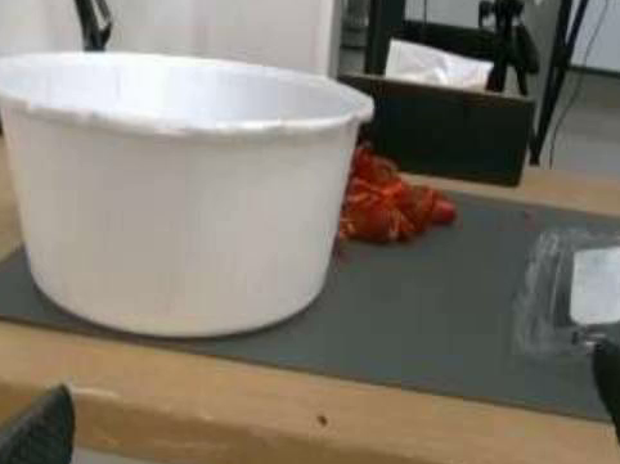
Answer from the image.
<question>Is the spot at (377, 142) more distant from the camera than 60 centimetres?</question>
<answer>yes</answer>
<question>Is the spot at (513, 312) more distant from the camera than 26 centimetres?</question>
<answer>yes</answer>
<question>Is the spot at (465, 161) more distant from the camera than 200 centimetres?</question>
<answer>no</answer>
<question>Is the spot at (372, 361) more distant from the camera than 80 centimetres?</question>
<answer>no</answer>
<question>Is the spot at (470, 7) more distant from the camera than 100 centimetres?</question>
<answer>yes</answer>
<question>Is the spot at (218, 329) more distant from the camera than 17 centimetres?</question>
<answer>yes</answer>
